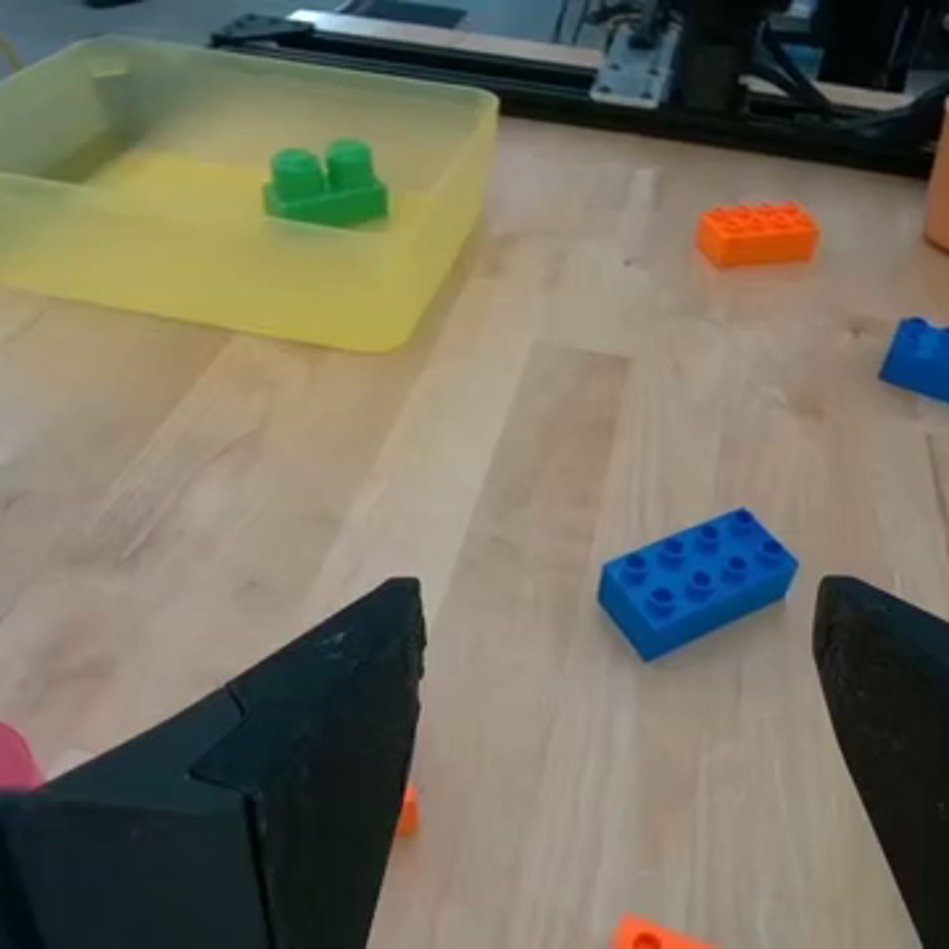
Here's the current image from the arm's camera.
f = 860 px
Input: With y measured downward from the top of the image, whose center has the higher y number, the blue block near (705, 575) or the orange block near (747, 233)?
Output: The blue block
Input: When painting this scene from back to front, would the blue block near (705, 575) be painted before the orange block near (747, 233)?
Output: No
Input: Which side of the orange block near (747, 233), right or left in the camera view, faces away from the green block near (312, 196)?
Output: Right
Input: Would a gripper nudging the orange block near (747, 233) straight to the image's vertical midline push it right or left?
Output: Left
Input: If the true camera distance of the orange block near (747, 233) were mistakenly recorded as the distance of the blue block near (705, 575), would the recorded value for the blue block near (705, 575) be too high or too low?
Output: Too high
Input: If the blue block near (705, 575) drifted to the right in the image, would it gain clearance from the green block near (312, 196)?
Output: Yes
